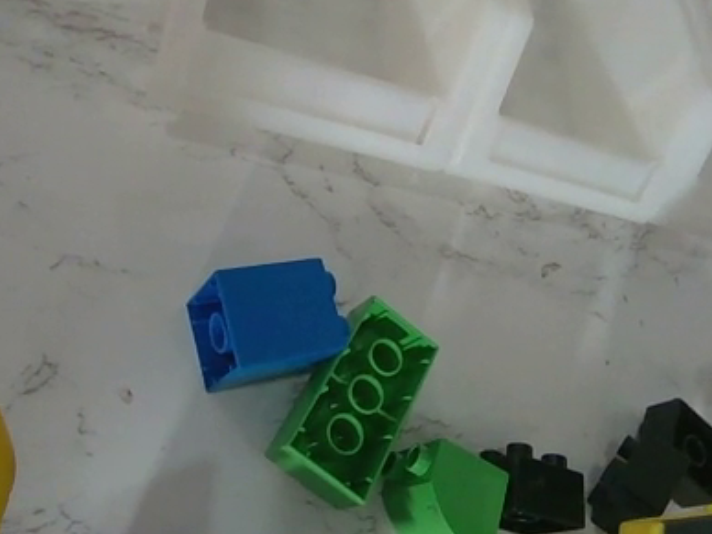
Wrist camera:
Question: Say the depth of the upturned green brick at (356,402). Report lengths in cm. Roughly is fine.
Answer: 25

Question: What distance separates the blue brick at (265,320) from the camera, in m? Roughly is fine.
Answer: 0.22

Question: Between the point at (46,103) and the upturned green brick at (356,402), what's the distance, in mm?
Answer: 150

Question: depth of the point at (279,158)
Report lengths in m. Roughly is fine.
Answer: 0.29

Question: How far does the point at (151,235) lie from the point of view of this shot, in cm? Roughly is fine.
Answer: 25

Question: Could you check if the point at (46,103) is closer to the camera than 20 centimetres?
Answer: no

